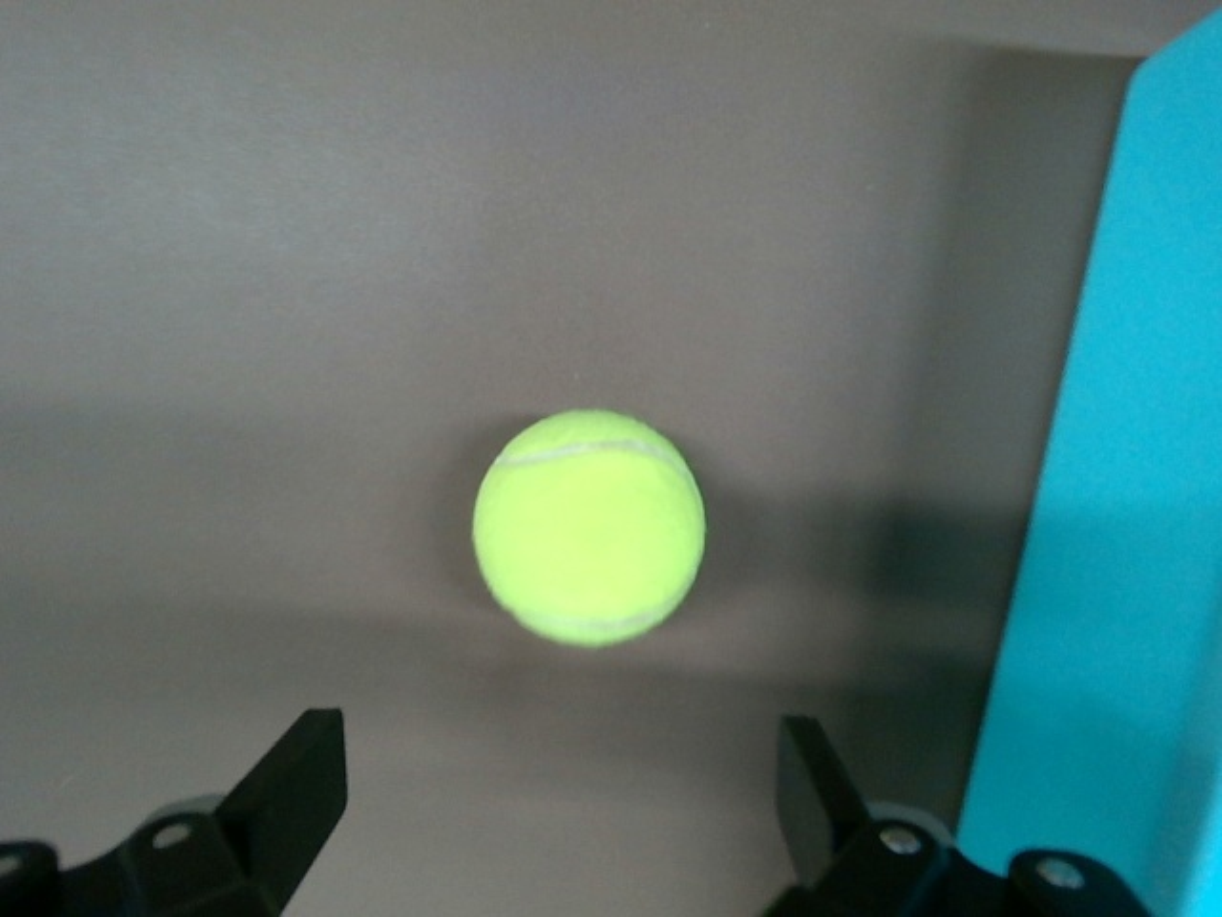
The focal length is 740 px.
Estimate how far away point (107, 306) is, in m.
0.23
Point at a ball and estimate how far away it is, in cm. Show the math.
Pixel: (590, 526)
Opposite edges: (589, 411), (589, 646)
Span in pixels = 646 − 411 = 235 px
Real span ≈ 6.6 cm
Depth = focal length × real span ÷ span in pixels = 740 × 6.6 ÷ 235 = 20.8 cm
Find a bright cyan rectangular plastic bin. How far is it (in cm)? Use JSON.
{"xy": [1119, 514], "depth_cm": 20.5}
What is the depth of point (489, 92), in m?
0.23
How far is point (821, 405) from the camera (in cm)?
24.5
